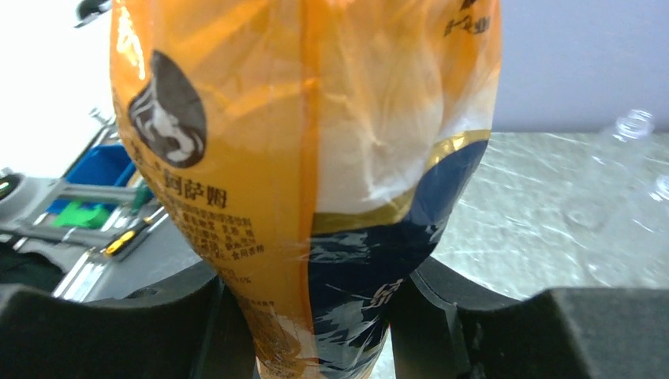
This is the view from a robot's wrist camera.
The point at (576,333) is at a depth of 0.032m.
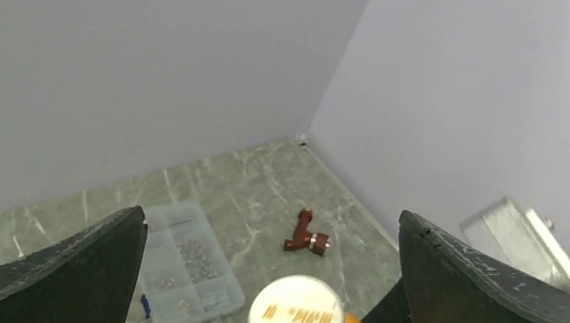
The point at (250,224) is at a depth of 0.858m.
